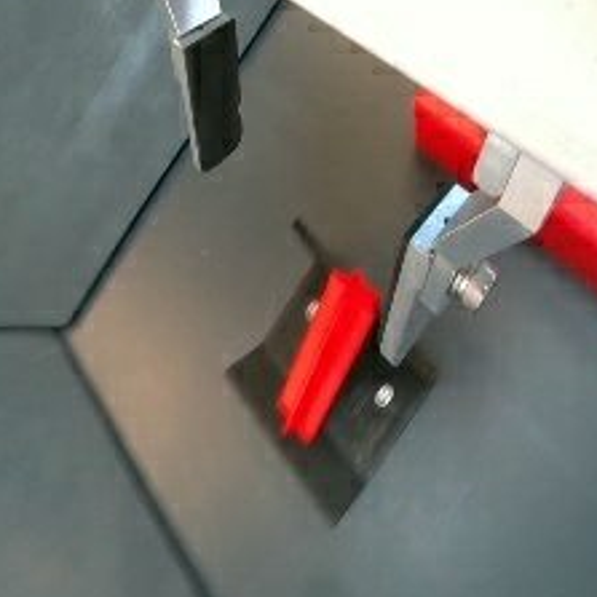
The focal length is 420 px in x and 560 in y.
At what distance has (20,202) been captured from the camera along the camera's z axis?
0.38m

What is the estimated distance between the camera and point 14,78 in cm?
35.9

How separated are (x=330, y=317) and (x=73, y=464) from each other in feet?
0.85

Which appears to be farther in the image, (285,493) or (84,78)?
(84,78)

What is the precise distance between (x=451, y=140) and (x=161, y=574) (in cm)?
34.0

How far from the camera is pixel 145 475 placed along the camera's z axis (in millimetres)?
374

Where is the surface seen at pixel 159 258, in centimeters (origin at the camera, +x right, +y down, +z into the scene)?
(-13.7, -3.0, 40.5)

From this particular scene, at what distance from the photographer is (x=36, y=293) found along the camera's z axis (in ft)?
1.33

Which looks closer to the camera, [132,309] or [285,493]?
[285,493]

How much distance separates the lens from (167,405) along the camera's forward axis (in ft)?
1.24

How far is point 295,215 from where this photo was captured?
1.218 feet

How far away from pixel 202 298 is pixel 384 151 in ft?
0.62

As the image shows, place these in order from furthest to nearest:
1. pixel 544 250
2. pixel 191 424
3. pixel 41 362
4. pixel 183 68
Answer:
1. pixel 41 362
2. pixel 191 424
3. pixel 544 250
4. pixel 183 68

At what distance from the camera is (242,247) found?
0.38 meters

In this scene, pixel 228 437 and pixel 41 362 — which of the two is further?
pixel 41 362

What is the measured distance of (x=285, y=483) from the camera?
33.7 centimetres

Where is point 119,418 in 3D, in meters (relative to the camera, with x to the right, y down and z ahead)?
(-0.173, 0.087, 0.392)

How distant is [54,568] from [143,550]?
0.218 ft

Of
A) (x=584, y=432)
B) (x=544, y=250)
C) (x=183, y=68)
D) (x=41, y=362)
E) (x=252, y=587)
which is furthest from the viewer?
(x=41, y=362)

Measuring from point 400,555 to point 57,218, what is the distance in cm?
37.8

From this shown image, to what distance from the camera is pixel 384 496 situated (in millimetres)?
315

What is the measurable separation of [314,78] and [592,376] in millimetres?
283

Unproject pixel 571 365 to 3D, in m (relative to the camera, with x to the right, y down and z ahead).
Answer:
(0.189, 0.035, 0.295)
